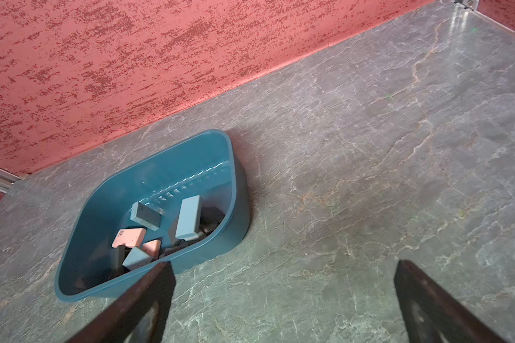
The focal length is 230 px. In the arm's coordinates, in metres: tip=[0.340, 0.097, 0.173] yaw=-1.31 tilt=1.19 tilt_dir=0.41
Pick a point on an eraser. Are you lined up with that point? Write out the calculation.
Eraser: at (129, 237)
Spot straight below the gripper: (345, 319)
Offset right in the picture ≈ -0.300 m
Offset up in the picture ≈ 0.097 m
Picture right, in the arm's axes = (cos(yaw), sin(yaw)) = (cos(-1.31), sin(-1.31)) = (0.258, -0.966)
Picture up, in the arm's axes = (-sin(yaw), cos(yaw)) = (0.966, 0.258)
Move = offset right × picture right + offset up × picture up = -0.300 × (0.258, -0.966) + 0.097 × (0.966, 0.258) = (0.016, 0.315) m
Goal = tip + move = (0.340, 0.097) + (0.016, 0.315) = (0.356, 0.412) m
Distance to move = √(0.016² + 0.315²) = 0.315 m
Lined up (within 0.02 m)? 0.315 ≥ 0.02, so no
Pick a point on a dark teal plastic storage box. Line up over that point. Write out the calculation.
Dark teal plastic storage box: at (198, 167)
Spot straight below the gripper: (345, 319)
Offset right in the picture ≈ -0.203 m
Offset up in the picture ≈ 0.193 m
Picture right, in the arm's axes = (cos(yaw), sin(yaw)) = (cos(-1.31), sin(-1.31)) = (0.258, -0.966)
Picture up, in the arm's axes = (-sin(yaw), cos(yaw)) = (0.966, 0.258)
Move = offset right × picture right + offset up × picture up = -0.203 × (0.258, -0.966) + 0.193 × (0.966, 0.258) = (0.134, 0.246) m
Goal = tip + move = (0.340, 0.097) + (0.134, 0.246) = (0.474, 0.343) m
Distance to move = √(0.134² + 0.246²) = 0.280 m
Lined up before the move (within 0.02 m)? 0.280 ≥ 0.02, so no
